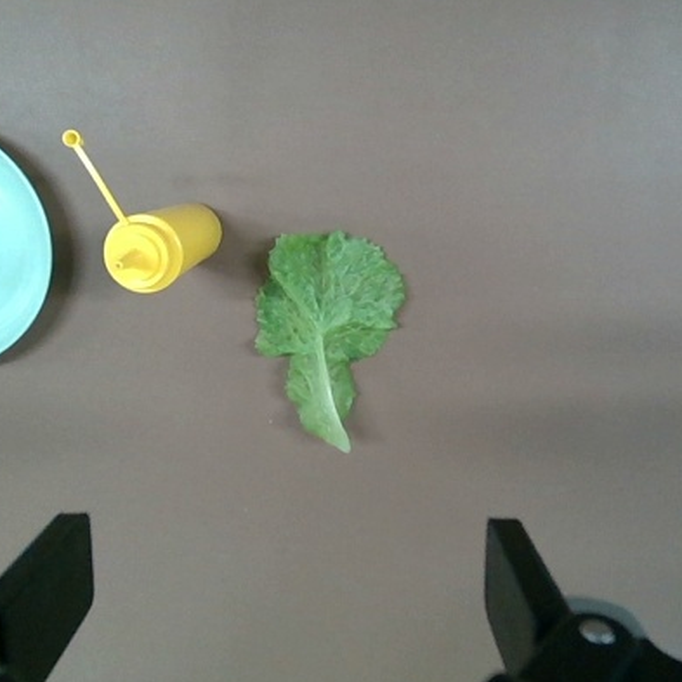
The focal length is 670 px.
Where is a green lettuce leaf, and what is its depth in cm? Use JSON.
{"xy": [332, 294], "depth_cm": 52.7}
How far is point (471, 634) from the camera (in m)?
0.593
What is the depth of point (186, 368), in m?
0.557
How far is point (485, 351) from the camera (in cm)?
55.0
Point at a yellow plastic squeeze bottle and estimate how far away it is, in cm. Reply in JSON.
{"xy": [155, 247], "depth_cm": 38.8}
